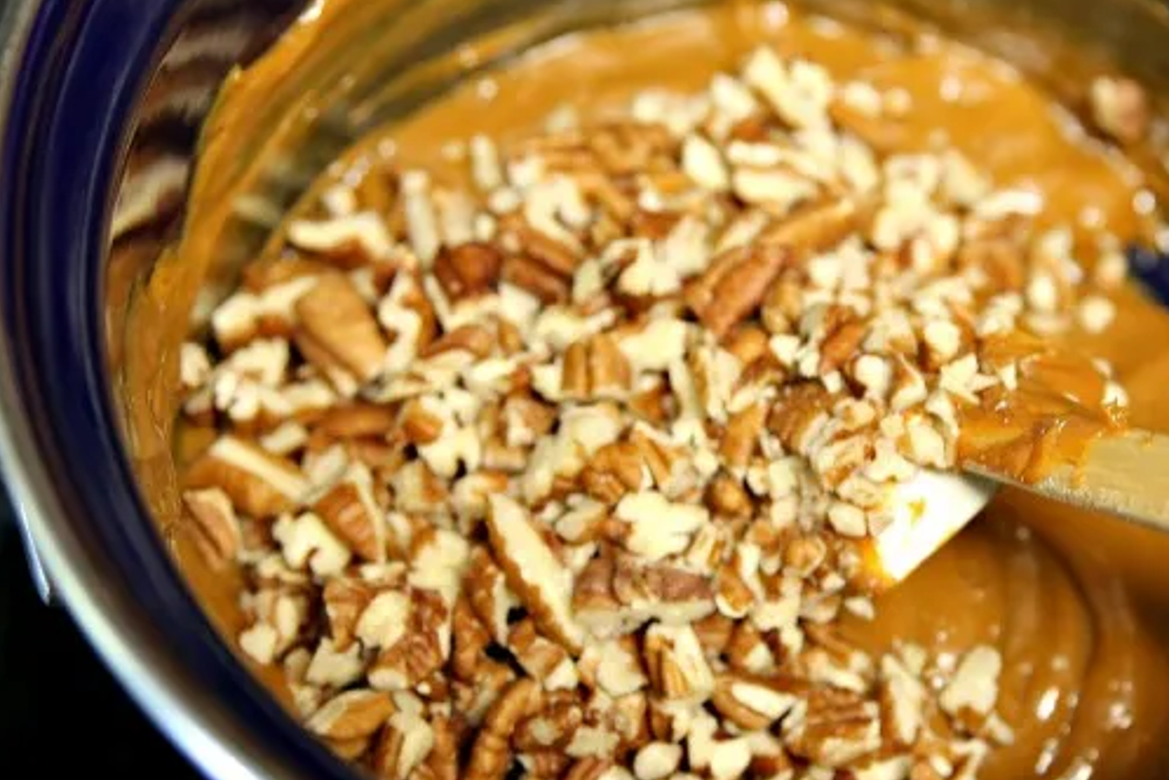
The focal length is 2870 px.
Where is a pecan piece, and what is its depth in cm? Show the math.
Location: (534, 569)
Edge pixels: (494, 499), (580, 649)
Apparent size = √((580 − 494)² + (649 − 499)²) = 173 px
Real size ≈ 1.8 cm
Distance from the camera = focal length × real size ÷ apparent size = 2870 × 1.8 ÷ 173 = 29.9 cm
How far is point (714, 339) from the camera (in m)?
0.31
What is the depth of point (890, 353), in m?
0.31
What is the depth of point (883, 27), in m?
0.35
